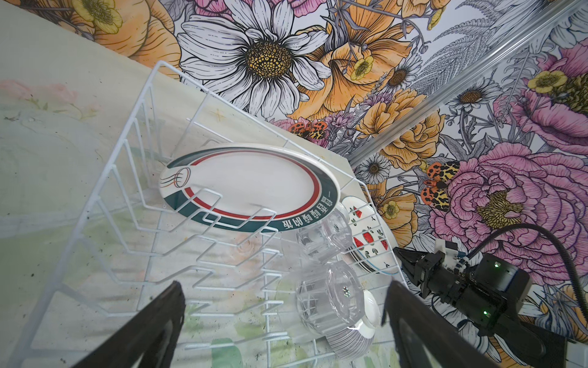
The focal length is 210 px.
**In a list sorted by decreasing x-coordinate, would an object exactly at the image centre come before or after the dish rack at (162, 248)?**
before

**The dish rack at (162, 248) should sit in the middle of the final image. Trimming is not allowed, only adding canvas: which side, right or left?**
left

